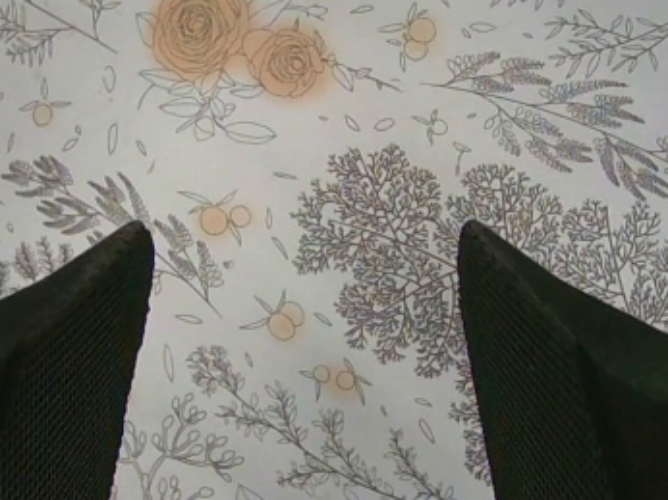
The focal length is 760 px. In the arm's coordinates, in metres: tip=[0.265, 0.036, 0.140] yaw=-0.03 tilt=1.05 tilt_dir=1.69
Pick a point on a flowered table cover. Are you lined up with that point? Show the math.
Flowered table cover: pixel (632, 51)
Spot straight below the gripper: (394, 249)
Offset right in the picture ≈ 0.084 m
Offset up in the picture ≈ 0.068 m
Picture right, in the arm's axes = (cos(yaw), sin(yaw)) = (cos(-0.03), sin(-0.03)) = (1.000, -0.030)
Picture up, in the arm's axes = (-sin(yaw), cos(yaw)) = (0.030, 1.000)
Move = offset right × picture right + offset up × picture up = 0.084 × (1.000, -0.030) + 0.068 × (0.030, 1.000) = (0.086, 0.065) m
New position = tip + move = (0.265, 0.036) + (0.086, 0.065) = (0.351, 0.101) m
Length of the move = √(0.086² + 0.065²) = 0.108 m
Lined up (within 0.02 m)? 0.108 ≥ 0.02, so no
